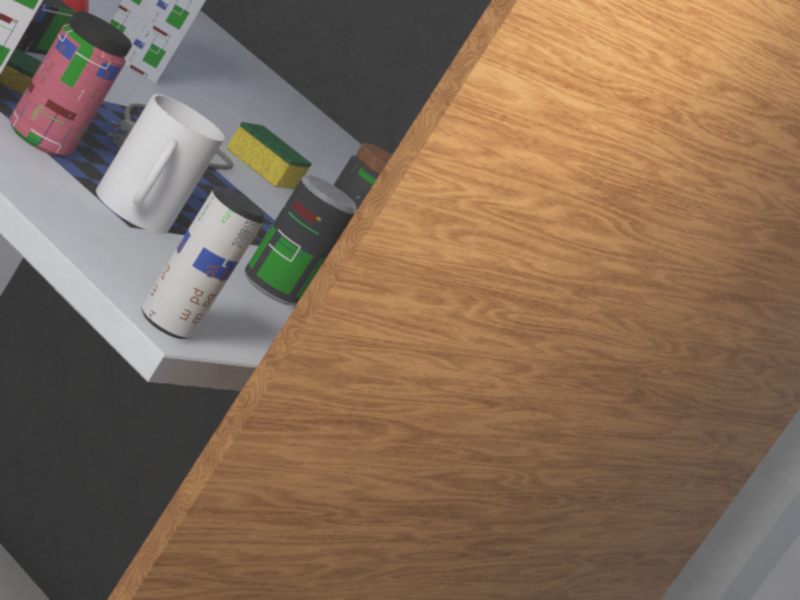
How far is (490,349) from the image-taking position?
1.874 metres

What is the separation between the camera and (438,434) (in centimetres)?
190.6

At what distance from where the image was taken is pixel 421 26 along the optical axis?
2917 mm

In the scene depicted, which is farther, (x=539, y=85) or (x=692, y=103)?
(x=692, y=103)

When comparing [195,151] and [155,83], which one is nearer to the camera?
[195,151]

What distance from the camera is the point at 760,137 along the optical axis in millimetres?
1999

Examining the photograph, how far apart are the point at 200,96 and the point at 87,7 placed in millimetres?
253

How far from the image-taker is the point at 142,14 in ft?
8.267

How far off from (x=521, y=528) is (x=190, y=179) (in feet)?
1.773

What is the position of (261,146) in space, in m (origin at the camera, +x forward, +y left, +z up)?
(2.445, 0.170, 0.189)

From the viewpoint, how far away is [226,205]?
1728mm

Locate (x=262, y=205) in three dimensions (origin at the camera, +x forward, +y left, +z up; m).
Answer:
(2.331, 0.161, 0.111)

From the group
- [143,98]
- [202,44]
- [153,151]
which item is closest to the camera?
[153,151]

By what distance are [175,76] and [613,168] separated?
3.210 feet

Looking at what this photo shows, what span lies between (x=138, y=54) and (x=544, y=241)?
2.929ft

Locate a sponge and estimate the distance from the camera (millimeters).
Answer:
[268, 155], 2441 millimeters

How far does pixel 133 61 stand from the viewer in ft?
8.325

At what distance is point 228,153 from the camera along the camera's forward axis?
245.3cm
